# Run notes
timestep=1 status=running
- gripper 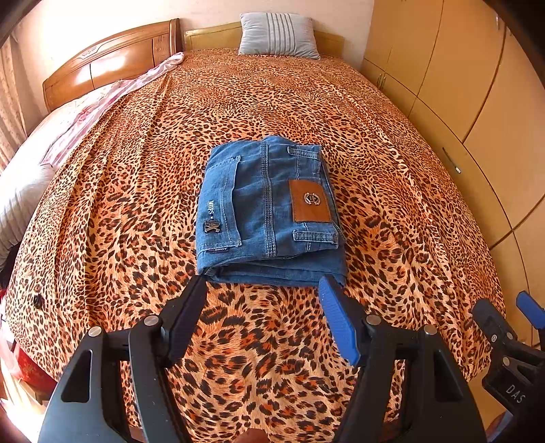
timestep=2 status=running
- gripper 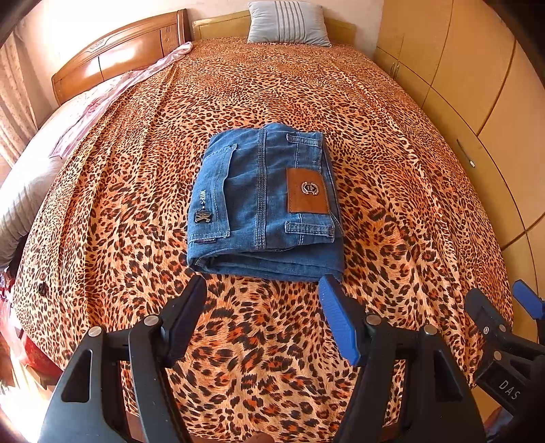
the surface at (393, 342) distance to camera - 62 millimeters
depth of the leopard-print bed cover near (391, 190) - 309 millimeters
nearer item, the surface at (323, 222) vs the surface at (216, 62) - the surface at (323, 222)
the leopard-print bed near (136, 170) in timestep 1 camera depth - 359 millimeters
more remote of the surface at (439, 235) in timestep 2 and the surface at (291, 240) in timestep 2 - the surface at (439, 235) in timestep 2
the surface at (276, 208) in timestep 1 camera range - 266 millimeters
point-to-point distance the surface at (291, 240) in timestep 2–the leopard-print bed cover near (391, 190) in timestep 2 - 221 millimeters
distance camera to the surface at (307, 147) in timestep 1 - 323 millimeters
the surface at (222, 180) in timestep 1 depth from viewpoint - 274 millimeters
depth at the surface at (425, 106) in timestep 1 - 684 millimeters
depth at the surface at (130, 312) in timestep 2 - 218 millimeters
